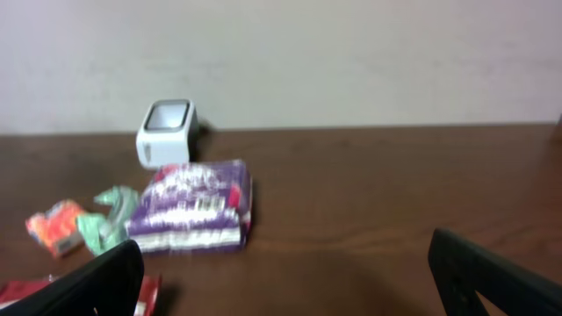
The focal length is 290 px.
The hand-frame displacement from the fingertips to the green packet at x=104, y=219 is 19.3 centimeters to the left, 12.1 centimeters down and 18.3 centimeters forward.
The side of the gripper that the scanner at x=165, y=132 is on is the left.
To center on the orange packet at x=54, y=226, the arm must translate left.
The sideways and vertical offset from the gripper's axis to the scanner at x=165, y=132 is 19.3 centimeters to the left and 9.0 centimeters down.
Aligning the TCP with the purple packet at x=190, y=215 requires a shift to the left.
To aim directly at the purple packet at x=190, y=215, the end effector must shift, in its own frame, down.
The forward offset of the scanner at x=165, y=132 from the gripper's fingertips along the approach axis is 38.0 centimeters.
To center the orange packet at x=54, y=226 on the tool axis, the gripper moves 26.4 centimeters to the left and 14.0 centimeters down.
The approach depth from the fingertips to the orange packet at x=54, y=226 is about 19.3 centimeters.
